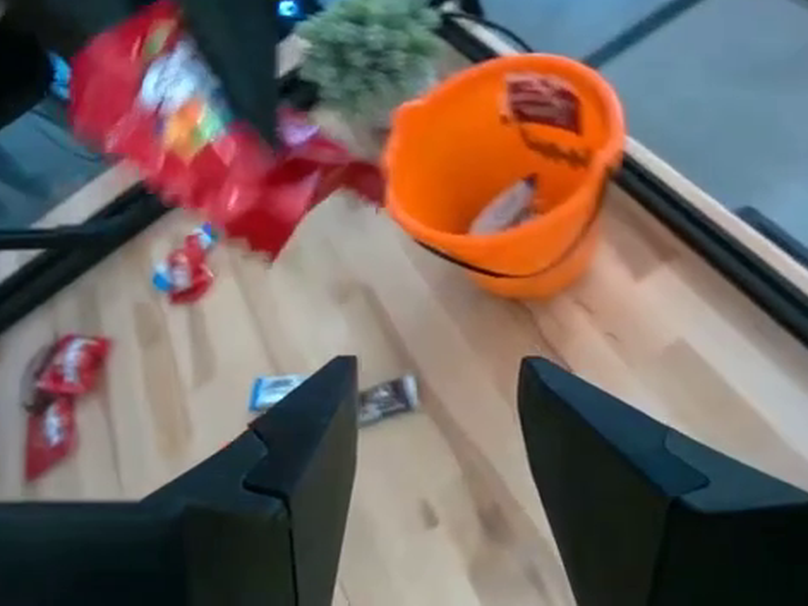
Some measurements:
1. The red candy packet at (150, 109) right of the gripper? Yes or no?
no
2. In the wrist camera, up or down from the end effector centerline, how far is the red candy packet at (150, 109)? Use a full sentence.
Looking through the wrist camera, the vertical separation between the gripper's forward line and the red candy packet at (150, 109) is 5.1 cm up.
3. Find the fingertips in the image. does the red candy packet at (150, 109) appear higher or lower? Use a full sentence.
The red candy packet at (150, 109) is higher in the image.
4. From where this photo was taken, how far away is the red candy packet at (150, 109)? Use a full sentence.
The red candy packet at (150, 109) has a depth from the camera of 10.5 cm.
